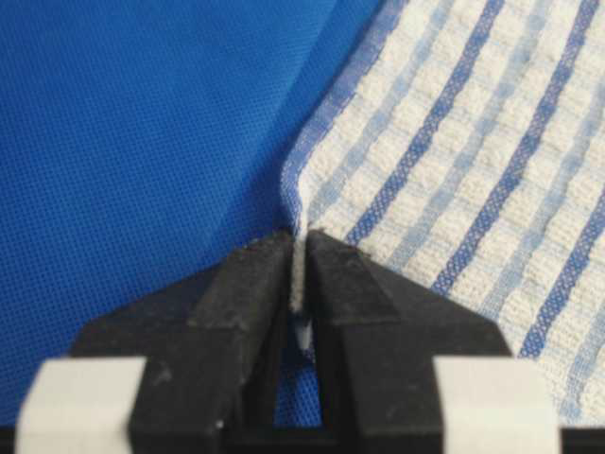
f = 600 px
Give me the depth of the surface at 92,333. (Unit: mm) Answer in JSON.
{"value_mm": 88}
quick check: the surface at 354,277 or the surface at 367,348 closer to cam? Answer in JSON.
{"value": "surface at 367,348"}
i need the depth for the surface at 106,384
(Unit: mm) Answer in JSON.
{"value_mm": 76}
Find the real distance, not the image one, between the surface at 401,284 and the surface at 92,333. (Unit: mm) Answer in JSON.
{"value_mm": 56}
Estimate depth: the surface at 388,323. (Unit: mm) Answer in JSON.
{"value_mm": 93}
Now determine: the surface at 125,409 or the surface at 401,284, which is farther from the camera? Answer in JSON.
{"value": "surface at 401,284"}
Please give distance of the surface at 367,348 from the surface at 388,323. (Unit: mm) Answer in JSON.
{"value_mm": 8}
